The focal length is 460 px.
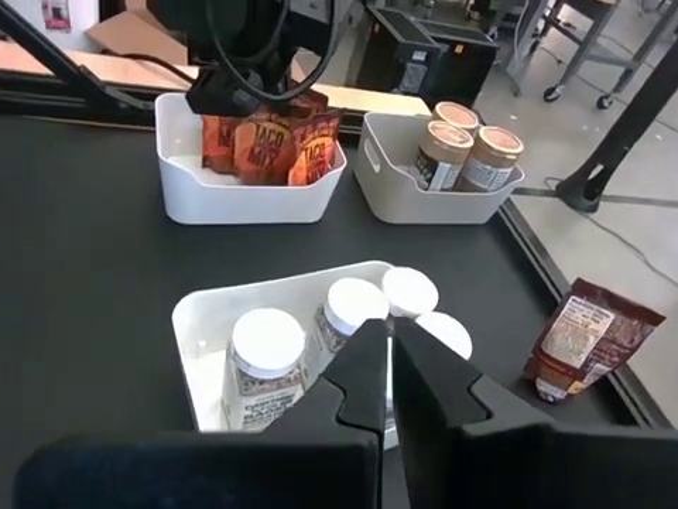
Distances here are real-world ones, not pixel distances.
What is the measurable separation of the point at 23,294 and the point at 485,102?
3200 mm

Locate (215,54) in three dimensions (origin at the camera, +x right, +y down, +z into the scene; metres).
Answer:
(-0.091, -0.147, 0.334)

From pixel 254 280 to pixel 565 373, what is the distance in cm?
31.2

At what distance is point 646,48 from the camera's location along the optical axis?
11.186 feet

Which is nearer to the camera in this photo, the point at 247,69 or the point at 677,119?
the point at 247,69

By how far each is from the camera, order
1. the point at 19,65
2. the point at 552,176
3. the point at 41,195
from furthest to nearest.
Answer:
the point at 552,176 > the point at 19,65 > the point at 41,195

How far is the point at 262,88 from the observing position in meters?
0.362

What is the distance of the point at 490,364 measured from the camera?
17.94 inches

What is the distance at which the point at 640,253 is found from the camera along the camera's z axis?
2.261 meters

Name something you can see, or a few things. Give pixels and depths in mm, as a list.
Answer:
- white-capped jars [269,362]: 267 mm
- orange-topped tubs [458,146]: 524 mm

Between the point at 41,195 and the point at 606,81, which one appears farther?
the point at 606,81

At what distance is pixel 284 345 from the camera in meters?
0.279

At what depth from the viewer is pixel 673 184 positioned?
293.4 cm

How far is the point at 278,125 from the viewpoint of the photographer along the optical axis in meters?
0.463

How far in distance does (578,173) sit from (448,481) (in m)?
2.728

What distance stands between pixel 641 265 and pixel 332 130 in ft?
7.418

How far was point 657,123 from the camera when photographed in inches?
144.54

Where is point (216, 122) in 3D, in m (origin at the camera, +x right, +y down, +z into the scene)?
(-0.137, -0.148, 0.511)
